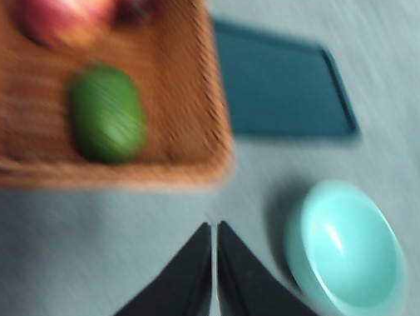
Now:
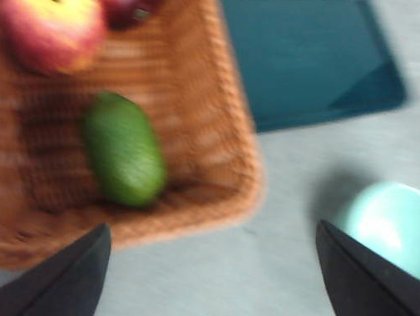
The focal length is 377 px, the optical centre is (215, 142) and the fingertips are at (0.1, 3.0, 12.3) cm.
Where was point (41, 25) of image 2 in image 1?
out of view
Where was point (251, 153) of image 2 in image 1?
[224, 135]
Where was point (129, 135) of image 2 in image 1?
[120, 95]
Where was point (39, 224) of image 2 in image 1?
[11, 160]
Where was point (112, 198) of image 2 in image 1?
[89, 151]
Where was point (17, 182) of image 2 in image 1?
out of view
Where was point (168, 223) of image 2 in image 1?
[142, 175]
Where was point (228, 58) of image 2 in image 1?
[212, 59]
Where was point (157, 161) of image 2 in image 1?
[140, 123]
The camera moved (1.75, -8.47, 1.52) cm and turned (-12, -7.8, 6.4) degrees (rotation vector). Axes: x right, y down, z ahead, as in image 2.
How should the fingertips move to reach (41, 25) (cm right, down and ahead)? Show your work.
Same point in image 1: out of view, so can't triangulate
Depth ≈ 24.6 cm
Right of the camera = (x − centre x) × depth / focal length = (41 − 215) × 24.6 / 377 = -11.4 cm
Down from the camera = (y − centre y) × depth / focal length = (25 − 142) × 24.6 / 377 = -7.6 cm
From the fingertips = (right, down, depth) − fingertips = (-11.4, -7.6, 24.6) − (0.1, 3.0, 12.3) = (-11.5, -10.6, 12.3) cm
Would closing now pinch that exact spot? no
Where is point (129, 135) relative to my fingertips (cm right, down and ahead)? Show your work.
Same point in image 1: (120, 95)
Lens distortion: small
Without the rotation = (120, 95) rotated by (12, 7.8, -6.4) degrees = (161, 22)
Parallax in y = 22 − 135 = -113 px
Pixels from centre = 22 − 142 = -120 px
Depth = (focal length × move down − pixels from centre × move ahead) / parallax = (377 × (-8.47) − (-120) × 1.52) / (-113) = (-3193.19 − (-182.4)) / (-113) = -3010.79 / (-113) = 26.6 cm
Right of the camera = (x − centre x) × depth / focal length = (129 − 215) × 26.6 / 377 = -6.1 cm
Down from the camera = (y − centre y) × depth / focal length = (135 − 142) × 26.6 / 377 = -0.5 cm
From the fingertips = (right, down, depth) − fingertips = (-6.1, -0.5, 26.6) − (0.1, 3.0, 12.3) = (-6.2, -3.5, 14.3) cm
Would closing now pinch that exact spot? no
